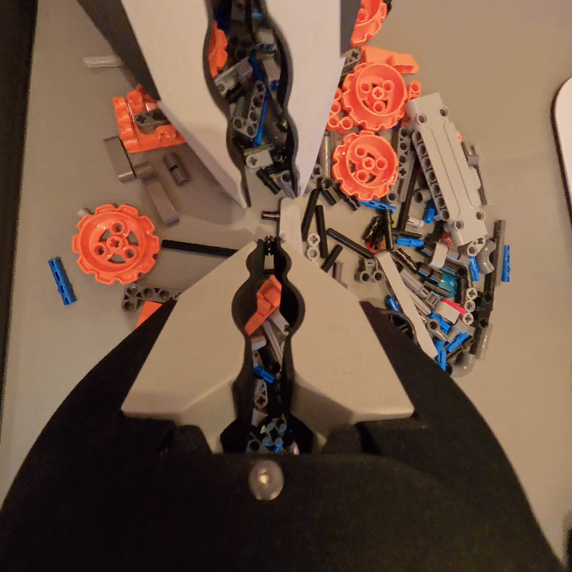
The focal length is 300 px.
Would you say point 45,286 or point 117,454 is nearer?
point 117,454

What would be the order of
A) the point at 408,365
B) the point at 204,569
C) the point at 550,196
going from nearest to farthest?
1. the point at 204,569
2. the point at 408,365
3. the point at 550,196

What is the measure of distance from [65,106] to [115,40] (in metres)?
0.082

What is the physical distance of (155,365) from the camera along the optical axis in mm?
72

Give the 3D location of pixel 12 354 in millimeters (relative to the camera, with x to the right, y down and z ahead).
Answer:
(-137, 34, 144)

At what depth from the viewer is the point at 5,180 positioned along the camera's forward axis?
0.439 ft

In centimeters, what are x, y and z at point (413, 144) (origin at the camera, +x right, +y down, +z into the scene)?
(7.7, -8.8, 18.6)

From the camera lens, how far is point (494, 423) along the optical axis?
206mm

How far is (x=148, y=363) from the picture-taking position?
7.3 cm

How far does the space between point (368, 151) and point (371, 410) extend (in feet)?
0.514

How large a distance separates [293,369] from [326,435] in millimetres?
17

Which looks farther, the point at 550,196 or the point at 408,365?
the point at 550,196

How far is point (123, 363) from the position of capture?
72mm

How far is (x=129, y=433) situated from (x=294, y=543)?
3.6 cm

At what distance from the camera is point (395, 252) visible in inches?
7.28

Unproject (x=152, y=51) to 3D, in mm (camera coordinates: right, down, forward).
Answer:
(-46, -80, 95)

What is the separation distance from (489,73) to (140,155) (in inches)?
9.02

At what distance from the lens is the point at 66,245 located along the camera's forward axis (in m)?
0.148

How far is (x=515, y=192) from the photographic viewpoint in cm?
20.7

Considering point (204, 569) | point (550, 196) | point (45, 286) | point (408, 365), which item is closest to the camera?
point (204, 569)

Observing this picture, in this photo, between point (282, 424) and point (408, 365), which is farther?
point (282, 424)

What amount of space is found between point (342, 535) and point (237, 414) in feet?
0.116

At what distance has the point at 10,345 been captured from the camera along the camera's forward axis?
0.144 m
